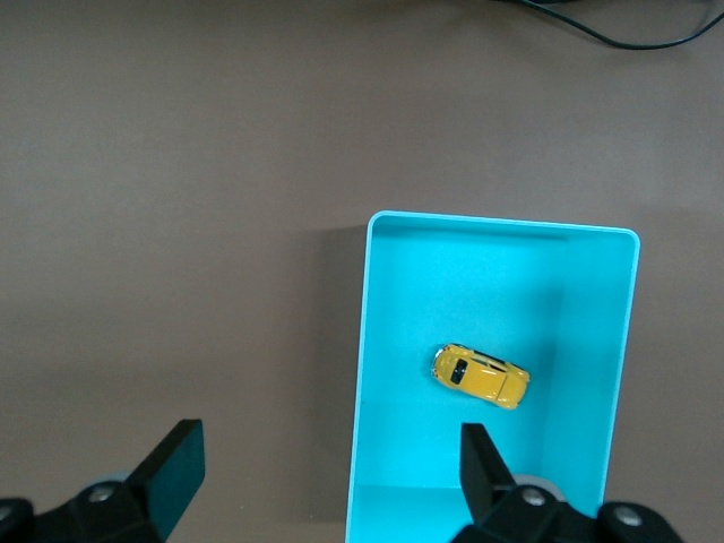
Operator question: is the car on the right of the gripper?
A: Yes B: No
A
Tell me the along-axis distance from the gripper's tips to the car.
A: 178mm B: 292mm
B
